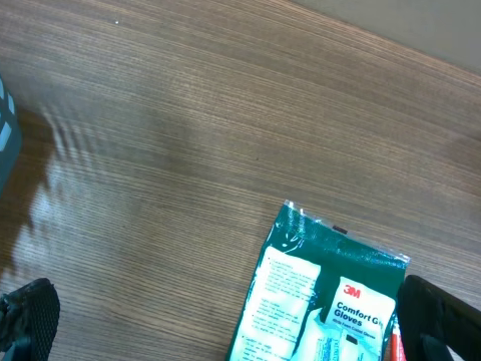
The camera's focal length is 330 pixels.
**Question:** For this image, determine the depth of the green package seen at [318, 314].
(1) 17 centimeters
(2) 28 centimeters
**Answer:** (2) 28 centimeters

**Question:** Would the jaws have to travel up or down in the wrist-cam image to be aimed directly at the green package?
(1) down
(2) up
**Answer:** (1) down

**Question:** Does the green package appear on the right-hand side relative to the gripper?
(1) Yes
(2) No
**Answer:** (1) Yes

